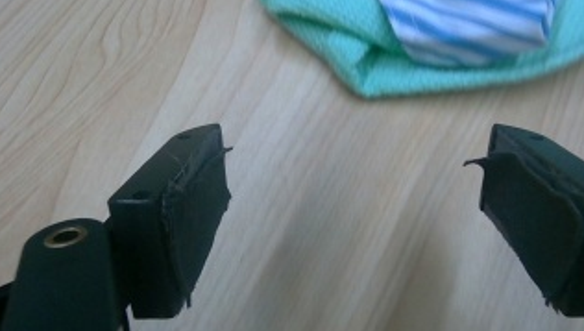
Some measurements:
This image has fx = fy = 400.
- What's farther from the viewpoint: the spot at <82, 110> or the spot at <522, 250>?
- The spot at <82, 110>
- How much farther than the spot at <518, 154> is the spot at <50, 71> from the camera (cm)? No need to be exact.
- 9 centimetres
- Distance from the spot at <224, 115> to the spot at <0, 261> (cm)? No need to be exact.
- 9 centimetres
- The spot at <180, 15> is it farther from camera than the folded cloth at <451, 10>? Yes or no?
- Yes
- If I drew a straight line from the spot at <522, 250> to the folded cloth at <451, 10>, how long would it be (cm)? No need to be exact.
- 9 centimetres
